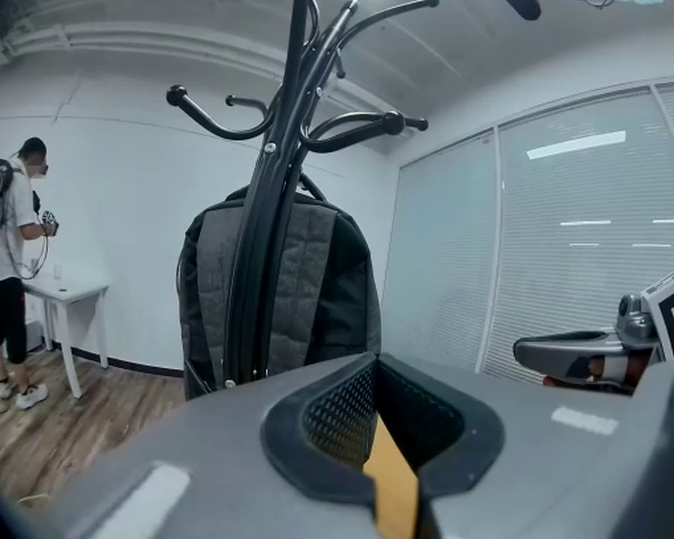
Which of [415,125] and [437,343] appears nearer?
[415,125]

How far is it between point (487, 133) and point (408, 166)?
84.4 cm

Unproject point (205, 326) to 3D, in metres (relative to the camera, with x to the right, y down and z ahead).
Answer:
(-0.154, 0.066, 0.217)

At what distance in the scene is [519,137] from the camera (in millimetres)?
770

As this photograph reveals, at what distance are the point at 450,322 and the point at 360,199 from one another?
4.800ft

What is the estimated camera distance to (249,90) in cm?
147.0

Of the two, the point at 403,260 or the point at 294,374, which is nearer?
the point at 294,374

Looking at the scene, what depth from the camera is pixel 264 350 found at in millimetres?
213

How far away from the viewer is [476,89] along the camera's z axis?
1.029 m

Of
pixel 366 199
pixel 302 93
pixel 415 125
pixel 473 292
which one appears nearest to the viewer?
pixel 302 93

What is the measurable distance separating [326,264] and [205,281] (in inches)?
5.58

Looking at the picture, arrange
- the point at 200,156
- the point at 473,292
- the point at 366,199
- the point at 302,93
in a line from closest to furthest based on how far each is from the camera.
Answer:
the point at 302,93 < the point at 473,292 < the point at 200,156 < the point at 366,199

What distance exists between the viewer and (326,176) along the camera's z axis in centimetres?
187.7

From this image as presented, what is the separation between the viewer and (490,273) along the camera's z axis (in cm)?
95.6

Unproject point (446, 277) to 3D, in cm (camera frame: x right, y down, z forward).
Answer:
(76.0, 6.1, 125.3)

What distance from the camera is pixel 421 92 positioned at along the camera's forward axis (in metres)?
1.557

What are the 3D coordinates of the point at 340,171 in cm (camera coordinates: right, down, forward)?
(1.9, -100.4, 192.3)

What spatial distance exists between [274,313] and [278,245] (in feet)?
0.267

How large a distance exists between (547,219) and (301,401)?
1269 millimetres

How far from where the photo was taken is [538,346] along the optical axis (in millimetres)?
120

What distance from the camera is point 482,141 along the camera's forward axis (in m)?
1.021

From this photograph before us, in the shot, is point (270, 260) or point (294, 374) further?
point (270, 260)

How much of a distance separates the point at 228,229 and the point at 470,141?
168.7cm
